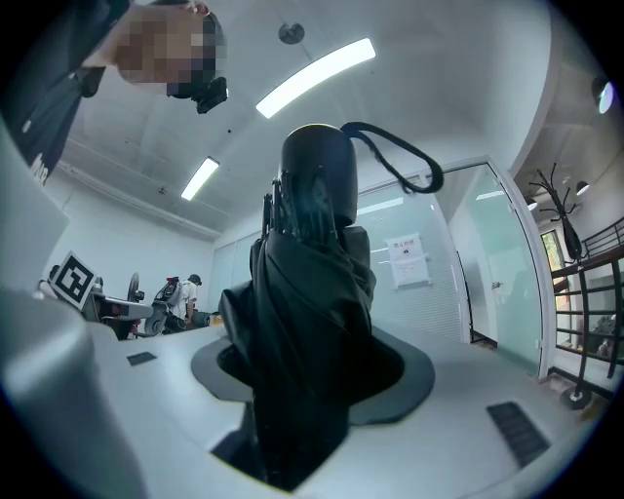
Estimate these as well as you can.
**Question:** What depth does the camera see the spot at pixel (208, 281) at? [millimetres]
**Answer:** about 2783mm

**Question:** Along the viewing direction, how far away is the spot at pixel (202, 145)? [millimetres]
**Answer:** about 1789mm

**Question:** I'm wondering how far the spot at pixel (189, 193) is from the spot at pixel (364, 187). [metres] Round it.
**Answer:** about 2.44m

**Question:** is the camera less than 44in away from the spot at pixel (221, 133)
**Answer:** no

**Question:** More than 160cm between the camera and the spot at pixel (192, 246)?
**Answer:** yes

